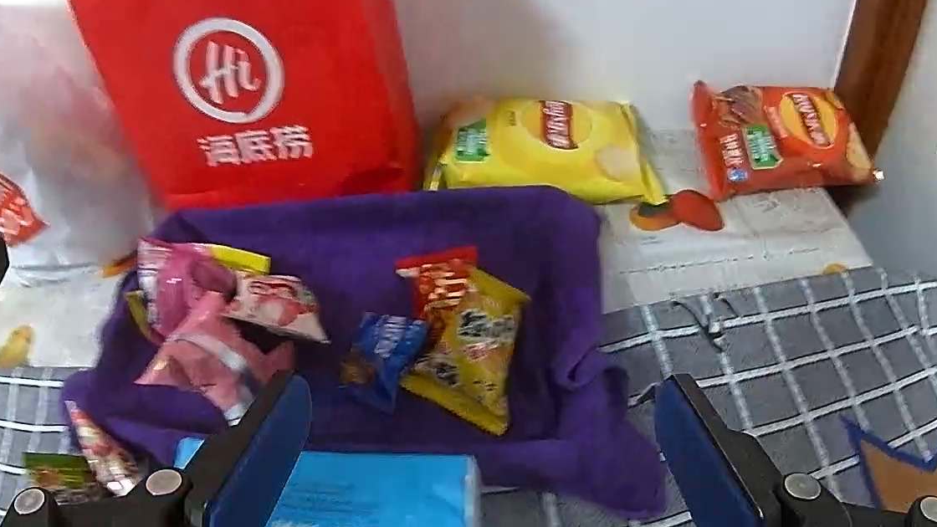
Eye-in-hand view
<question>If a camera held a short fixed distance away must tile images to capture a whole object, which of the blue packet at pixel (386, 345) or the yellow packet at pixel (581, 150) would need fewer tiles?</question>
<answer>The blue packet</answer>
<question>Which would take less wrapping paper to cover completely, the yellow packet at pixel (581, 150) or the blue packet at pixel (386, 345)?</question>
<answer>The blue packet</answer>
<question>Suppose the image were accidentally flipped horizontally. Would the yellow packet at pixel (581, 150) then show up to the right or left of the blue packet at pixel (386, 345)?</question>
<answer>Left</answer>
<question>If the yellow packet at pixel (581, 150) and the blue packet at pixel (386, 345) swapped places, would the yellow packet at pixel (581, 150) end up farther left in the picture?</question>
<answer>Yes</answer>
